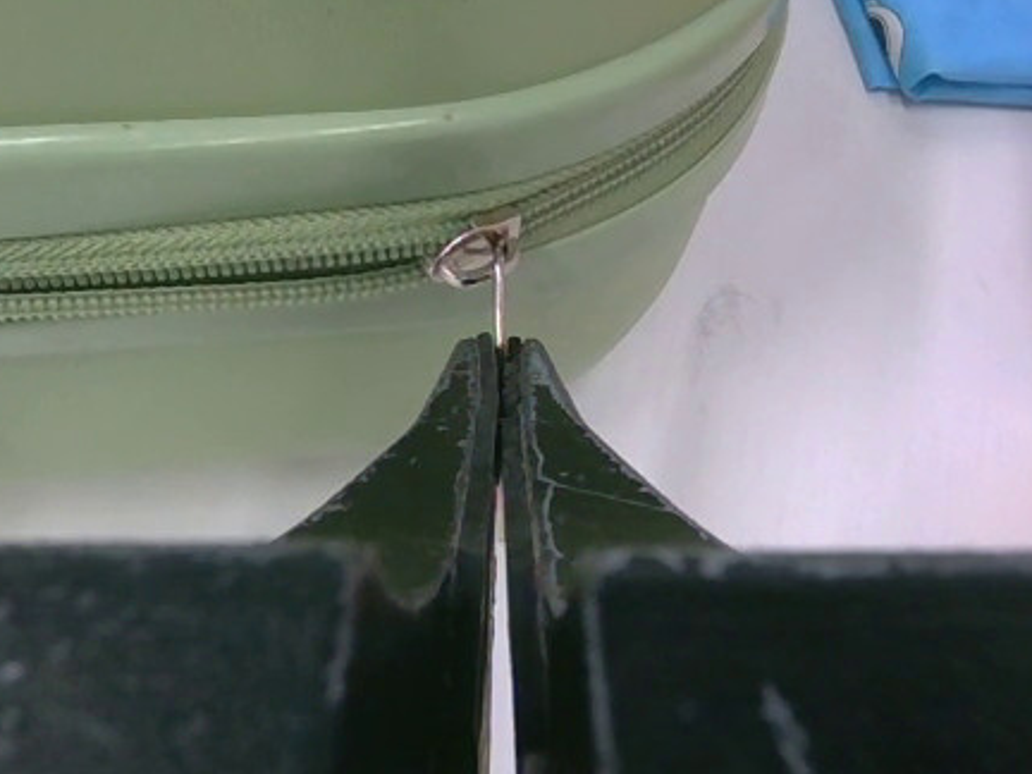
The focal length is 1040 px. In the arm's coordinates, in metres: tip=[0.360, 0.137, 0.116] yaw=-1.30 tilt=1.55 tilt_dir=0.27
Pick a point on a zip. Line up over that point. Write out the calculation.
Zip: pixel (318, 256)
Where the gripper would land: (458, 606)
Offset right in the image ~ -0.027 m
Offset up in the image ~ 0.011 m
Image right, in the arm's axes = (cos(yaw), sin(yaw)) = (cos(-1.30), sin(-1.30)) = (0.267, -0.964)
Image up, in the arm's axes = (-sin(yaw), cos(yaw)) = (0.964, 0.267)
Move = offset right * image right + offset up * image up = -0.027 * (0.267, -0.964) + 0.011 * (0.964, 0.267) = (0.003, 0.029) m
Goal = tip + move = (0.360, 0.137) + (0.003, 0.029) = (0.363, 0.166) m
Length of the move = sqrt(0.003**2 + 0.029**2) = 0.029 m
Lined up before the move (within 0.02 m)? 0.029 >= 0.02, so no
